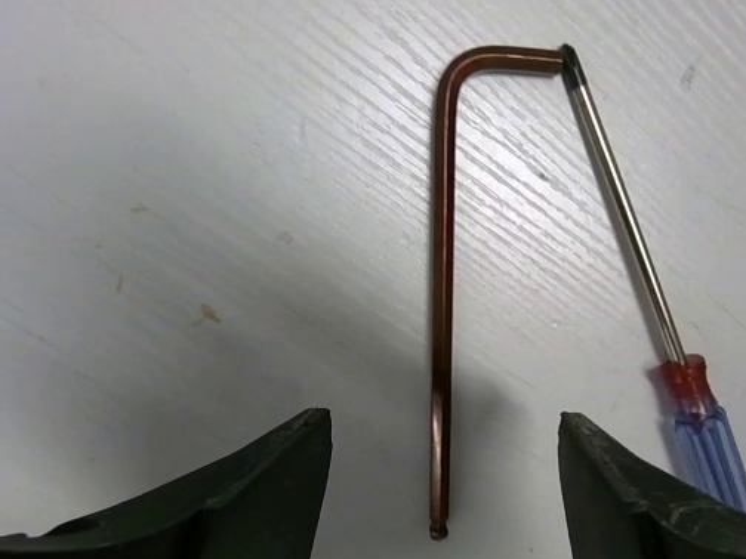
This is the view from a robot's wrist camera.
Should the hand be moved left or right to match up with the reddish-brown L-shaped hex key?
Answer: right
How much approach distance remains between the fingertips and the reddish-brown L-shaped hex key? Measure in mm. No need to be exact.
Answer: 79 mm
